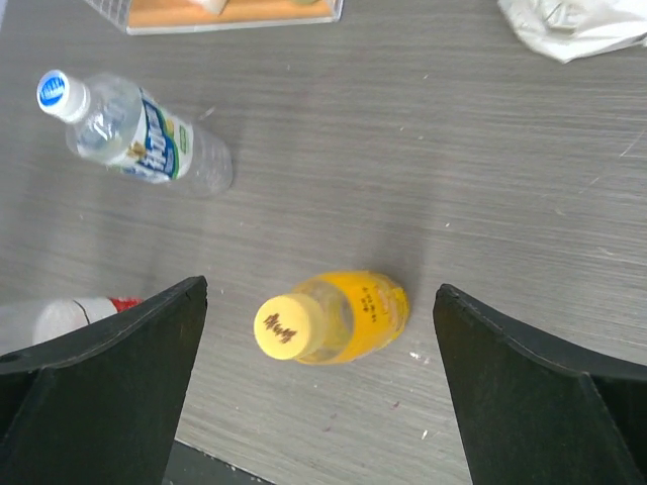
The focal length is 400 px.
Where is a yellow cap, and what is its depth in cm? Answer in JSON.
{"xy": [290, 320], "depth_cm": 18.1}
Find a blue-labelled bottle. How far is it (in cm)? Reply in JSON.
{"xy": [119, 130], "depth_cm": 30.8}
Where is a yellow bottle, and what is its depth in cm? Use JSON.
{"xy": [338, 317], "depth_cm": 20.5}
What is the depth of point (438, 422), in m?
0.357
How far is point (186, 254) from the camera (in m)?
0.461
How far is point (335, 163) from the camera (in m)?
0.417
